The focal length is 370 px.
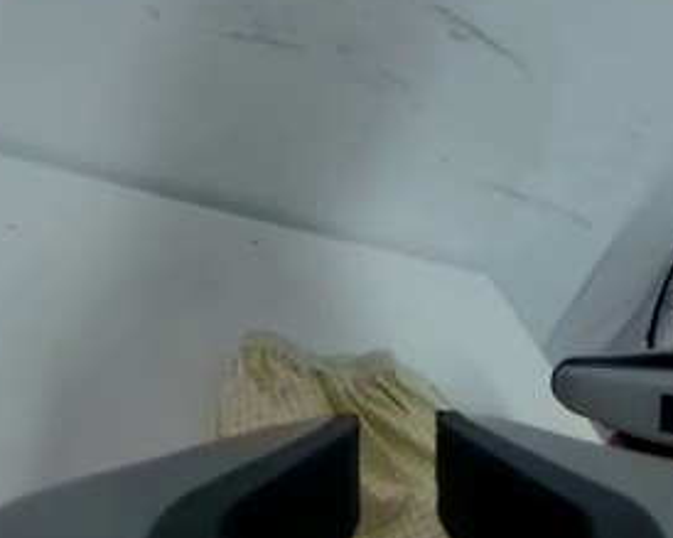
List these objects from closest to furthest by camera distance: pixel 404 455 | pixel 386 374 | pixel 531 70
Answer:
pixel 404 455 < pixel 386 374 < pixel 531 70

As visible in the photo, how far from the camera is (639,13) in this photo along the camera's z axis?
0.329 meters

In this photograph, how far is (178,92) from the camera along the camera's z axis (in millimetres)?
334

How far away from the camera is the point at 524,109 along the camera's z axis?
40.4cm

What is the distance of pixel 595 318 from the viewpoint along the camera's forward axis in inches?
30.50

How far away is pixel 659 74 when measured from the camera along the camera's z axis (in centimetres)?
39.3

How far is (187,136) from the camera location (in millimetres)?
364

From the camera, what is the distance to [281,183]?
0.416 metres

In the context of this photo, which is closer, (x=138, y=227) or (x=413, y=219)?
(x=138, y=227)

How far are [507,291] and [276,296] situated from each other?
0.451m

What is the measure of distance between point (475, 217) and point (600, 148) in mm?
238

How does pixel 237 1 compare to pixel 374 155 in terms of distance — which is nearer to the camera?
pixel 237 1

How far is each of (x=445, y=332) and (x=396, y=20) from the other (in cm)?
34.3

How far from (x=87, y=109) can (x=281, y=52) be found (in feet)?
0.667

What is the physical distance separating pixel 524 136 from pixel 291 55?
0.313 metres

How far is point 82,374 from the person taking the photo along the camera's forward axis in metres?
0.224

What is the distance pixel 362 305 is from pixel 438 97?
25.0cm

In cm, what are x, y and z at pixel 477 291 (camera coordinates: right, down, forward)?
(20.4, 3.4, 51.2)

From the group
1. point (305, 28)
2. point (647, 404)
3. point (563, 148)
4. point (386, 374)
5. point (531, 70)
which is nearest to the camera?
point (647, 404)

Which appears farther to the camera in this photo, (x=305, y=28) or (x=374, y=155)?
(x=374, y=155)

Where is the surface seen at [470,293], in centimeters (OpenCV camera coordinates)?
(18.8, 3.7, 49.9)

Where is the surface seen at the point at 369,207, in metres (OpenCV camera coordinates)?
(0.041, -0.077, 0.457)

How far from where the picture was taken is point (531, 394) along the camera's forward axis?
0.378m
